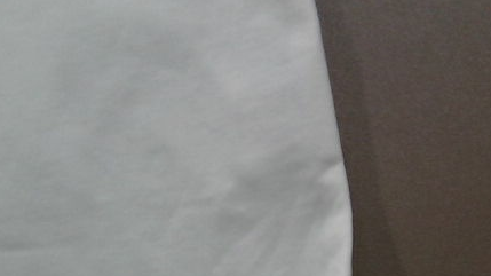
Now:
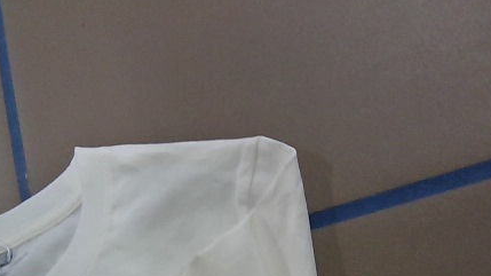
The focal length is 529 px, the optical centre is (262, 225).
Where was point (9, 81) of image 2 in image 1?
out of view
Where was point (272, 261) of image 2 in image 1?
out of view
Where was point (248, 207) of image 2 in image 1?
out of view
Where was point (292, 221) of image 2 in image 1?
out of view
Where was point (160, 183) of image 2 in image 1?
out of view
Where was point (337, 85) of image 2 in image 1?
out of view
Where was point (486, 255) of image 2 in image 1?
out of view
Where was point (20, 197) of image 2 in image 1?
out of view
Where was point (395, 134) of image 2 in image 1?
out of view
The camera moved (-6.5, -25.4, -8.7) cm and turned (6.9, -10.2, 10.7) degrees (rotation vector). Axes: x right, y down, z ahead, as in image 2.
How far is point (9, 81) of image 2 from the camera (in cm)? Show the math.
Match in image 1: out of view, so can't triangulate
Estimated depth: about 40.5 cm
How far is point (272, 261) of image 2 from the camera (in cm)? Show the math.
Match in image 1: out of view, so can't triangulate
Estimated depth: about 30.8 cm
